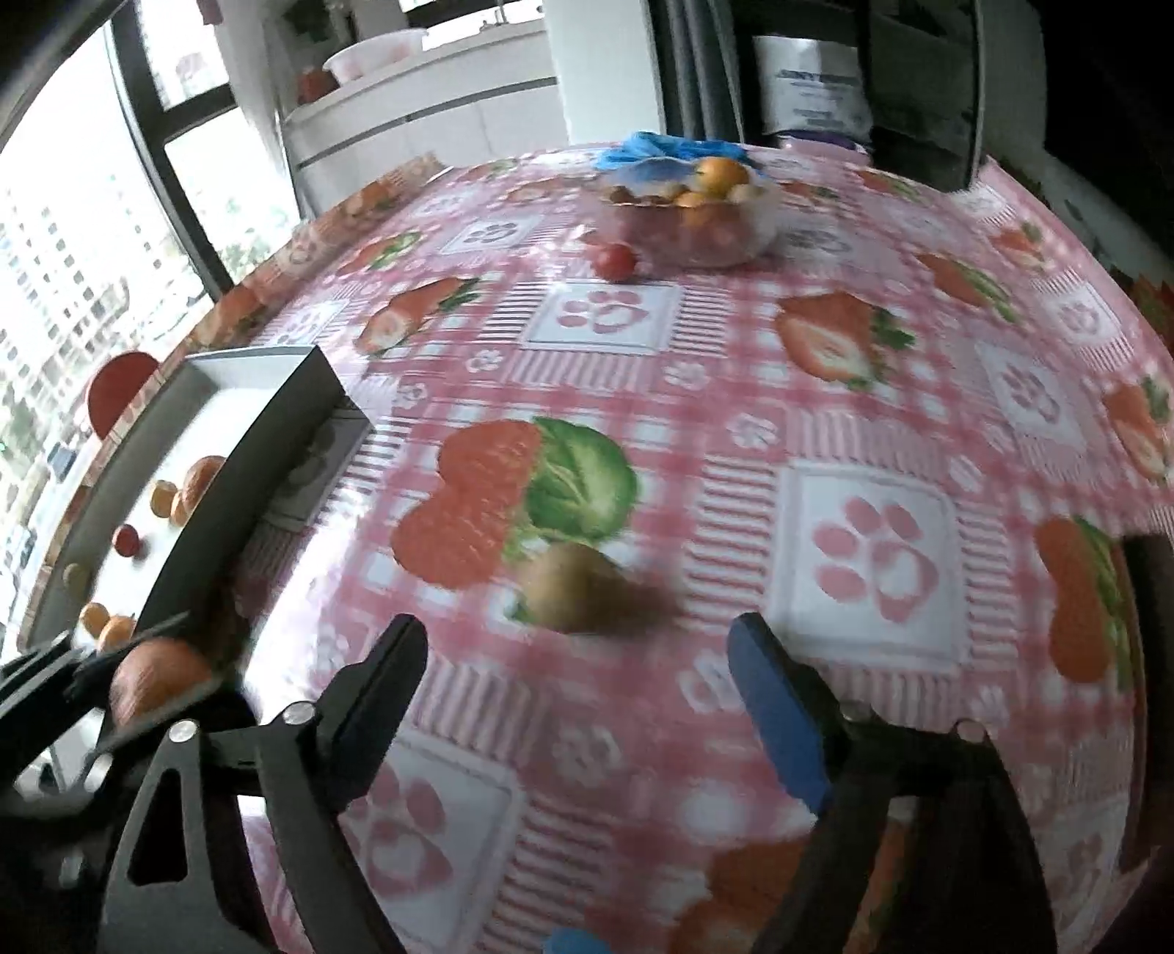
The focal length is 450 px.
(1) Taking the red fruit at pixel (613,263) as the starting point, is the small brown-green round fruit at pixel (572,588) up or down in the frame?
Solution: Down.
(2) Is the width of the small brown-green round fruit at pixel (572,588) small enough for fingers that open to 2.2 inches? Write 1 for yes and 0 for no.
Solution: 1
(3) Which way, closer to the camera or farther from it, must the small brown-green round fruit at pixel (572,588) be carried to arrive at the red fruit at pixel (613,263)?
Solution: Farther.
